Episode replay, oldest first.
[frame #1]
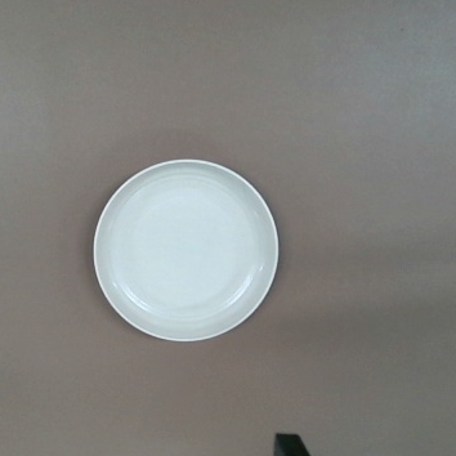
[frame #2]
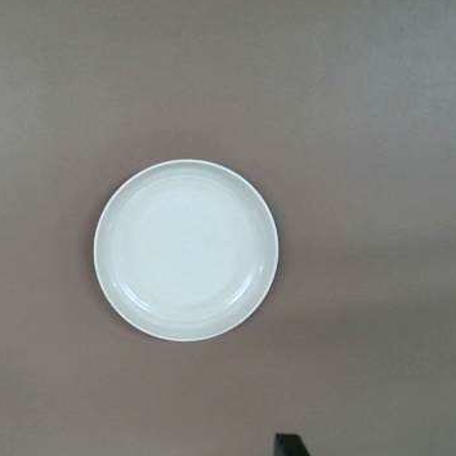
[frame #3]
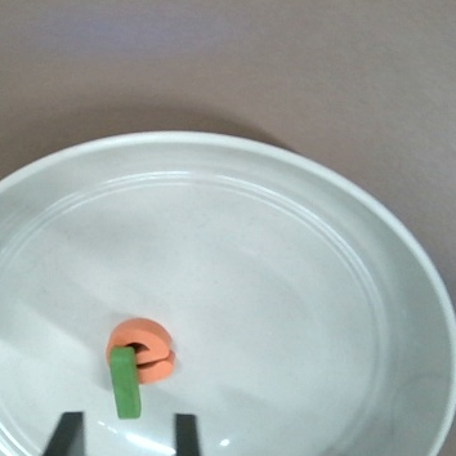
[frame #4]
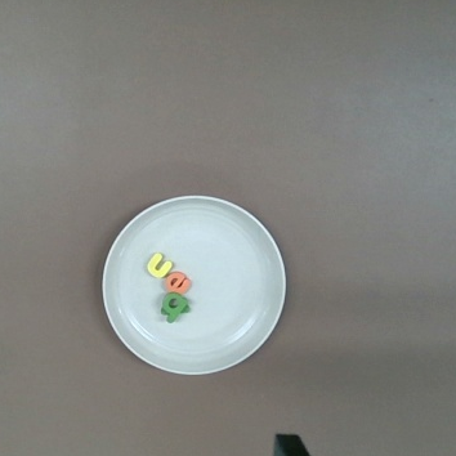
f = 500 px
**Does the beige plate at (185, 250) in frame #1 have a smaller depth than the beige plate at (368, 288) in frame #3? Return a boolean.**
False

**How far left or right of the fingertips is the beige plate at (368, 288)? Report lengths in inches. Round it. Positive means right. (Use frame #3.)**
3

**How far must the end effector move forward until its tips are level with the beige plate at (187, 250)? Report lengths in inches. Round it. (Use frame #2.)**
16

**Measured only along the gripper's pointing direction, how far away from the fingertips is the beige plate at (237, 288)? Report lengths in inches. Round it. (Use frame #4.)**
16

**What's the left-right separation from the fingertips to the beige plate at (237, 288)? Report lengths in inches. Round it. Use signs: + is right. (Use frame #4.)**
4

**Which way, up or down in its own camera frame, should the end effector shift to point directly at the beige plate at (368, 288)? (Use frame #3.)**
up

